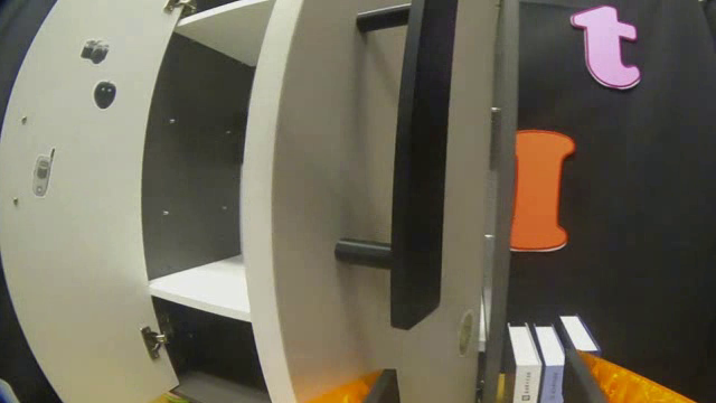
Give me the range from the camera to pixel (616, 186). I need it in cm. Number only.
61.7

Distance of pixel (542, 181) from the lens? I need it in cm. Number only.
65.0

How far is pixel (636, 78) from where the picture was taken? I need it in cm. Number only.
59.7

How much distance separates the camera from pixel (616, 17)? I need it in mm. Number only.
608

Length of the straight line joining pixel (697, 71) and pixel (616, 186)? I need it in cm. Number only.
45.2

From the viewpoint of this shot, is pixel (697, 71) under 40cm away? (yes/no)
No.

